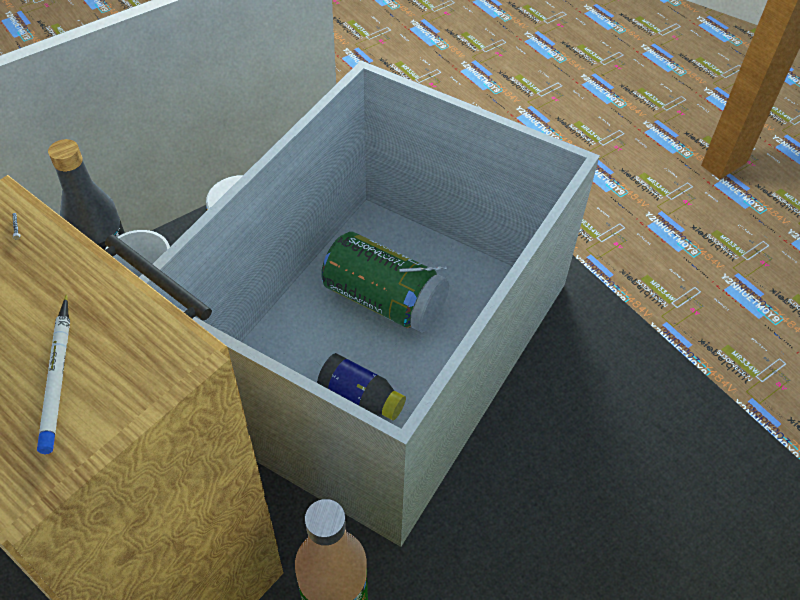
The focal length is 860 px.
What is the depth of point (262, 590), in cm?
83.5
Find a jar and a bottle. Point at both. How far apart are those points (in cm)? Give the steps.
Jar: at (384, 282), depth ≈ 99.1 cm
Bottle: at (361, 386), depth ≈ 93.8 cm
Gap in the image plane ≈ 11.7 cm
Depth gap = 99.1 - 93.8 = 5.3 cm
Straight-line distance = √(gap in the image plane² + depth gap²) = √(11.7² + 5.3²) = 12.8 cm
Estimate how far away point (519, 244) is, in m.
1.062
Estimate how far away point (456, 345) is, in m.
1.023
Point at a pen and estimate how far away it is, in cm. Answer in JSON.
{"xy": [54, 381], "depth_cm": 52.9}
